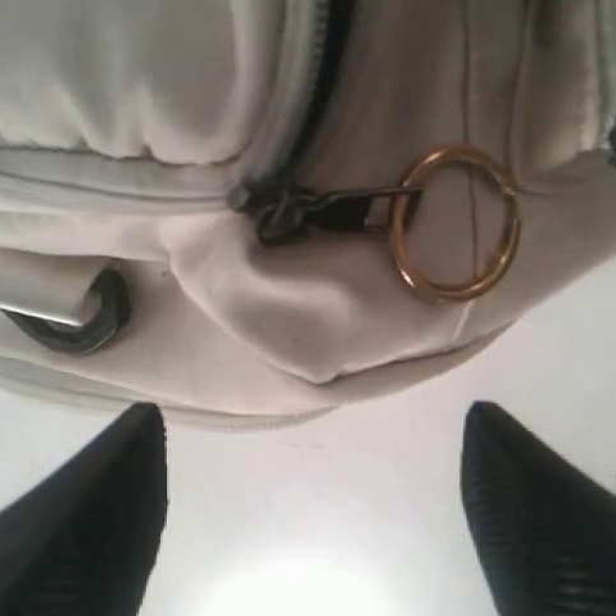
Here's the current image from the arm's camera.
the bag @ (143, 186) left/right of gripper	left
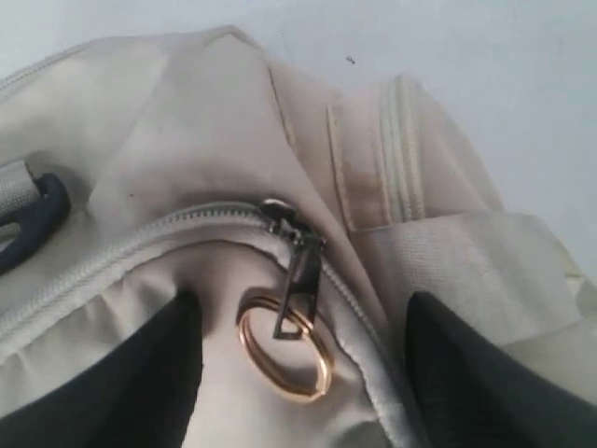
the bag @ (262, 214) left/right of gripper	left
